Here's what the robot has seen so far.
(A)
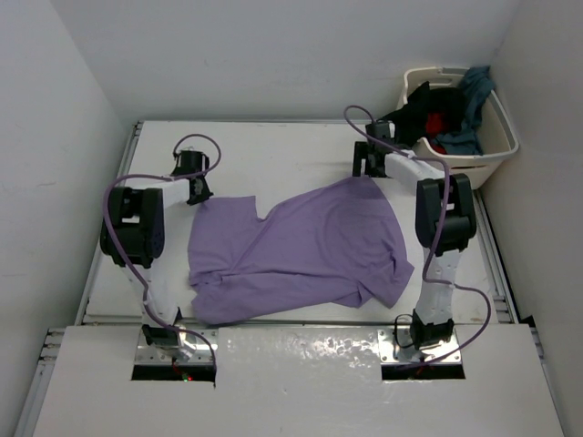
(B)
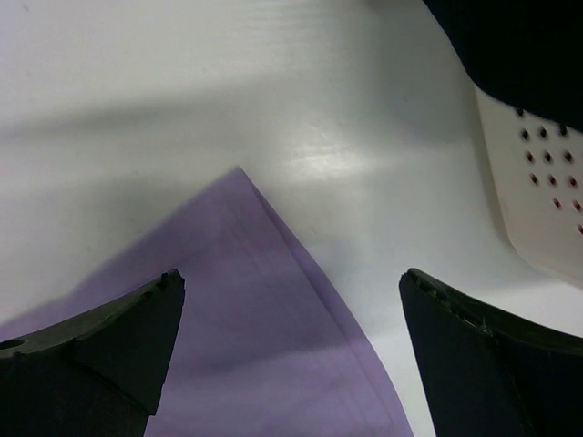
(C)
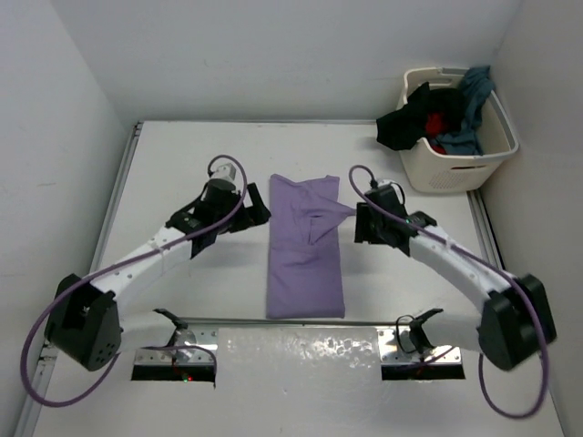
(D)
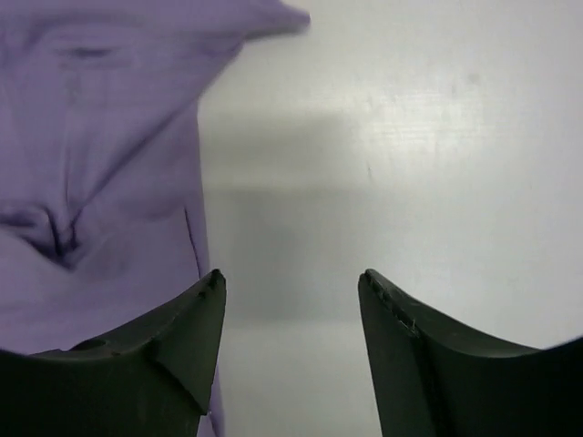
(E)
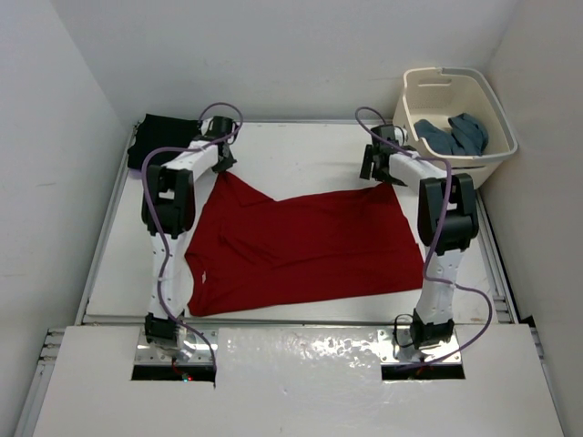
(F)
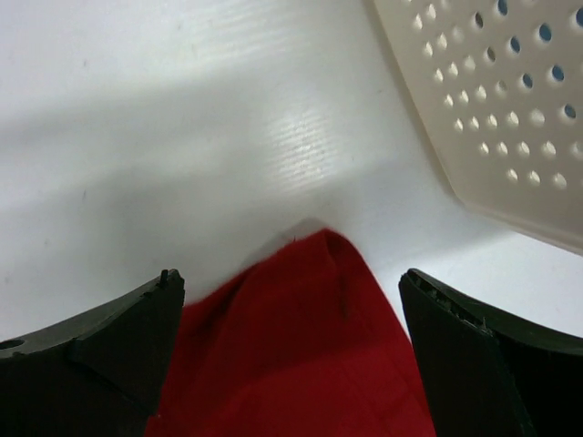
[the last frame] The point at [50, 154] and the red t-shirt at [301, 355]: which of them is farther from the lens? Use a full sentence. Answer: Between the point at [50, 154] and the red t-shirt at [301, 355], the object deeper in the scene is the red t-shirt at [301, 355].
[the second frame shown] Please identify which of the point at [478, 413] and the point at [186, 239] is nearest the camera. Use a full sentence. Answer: Of the point at [478, 413] and the point at [186, 239], nearest the camera position is the point at [478, 413].
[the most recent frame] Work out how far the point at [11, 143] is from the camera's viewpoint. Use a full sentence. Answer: Seen from the camera, the point at [11, 143] lies at a depth of 15.9 cm.
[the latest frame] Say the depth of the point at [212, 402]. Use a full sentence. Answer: The distance between the lens and the point at [212, 402] is 19.3 cm.
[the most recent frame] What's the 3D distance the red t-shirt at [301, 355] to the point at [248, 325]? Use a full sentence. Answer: From the red t-shirt at [301, 355] to the point at [248, 325] it is 3.4 cm.
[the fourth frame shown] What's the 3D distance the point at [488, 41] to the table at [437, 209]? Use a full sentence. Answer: Measured point to point, the point at [488, 41] and the table at [437, 209] are 10.1 cm apart.
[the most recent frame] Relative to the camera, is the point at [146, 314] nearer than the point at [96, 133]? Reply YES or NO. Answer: YES.
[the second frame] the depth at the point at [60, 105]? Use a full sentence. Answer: The distance from the camera to the point at [60, 105] is 17.2 cm.
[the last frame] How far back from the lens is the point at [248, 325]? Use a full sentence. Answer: From the lens, the point at [248, 325] is about 18.8 cm away.
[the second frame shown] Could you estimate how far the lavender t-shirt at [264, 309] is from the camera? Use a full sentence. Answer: The range from the camera to the lavender t-shirt at [264, 309] is 19.9 cm.
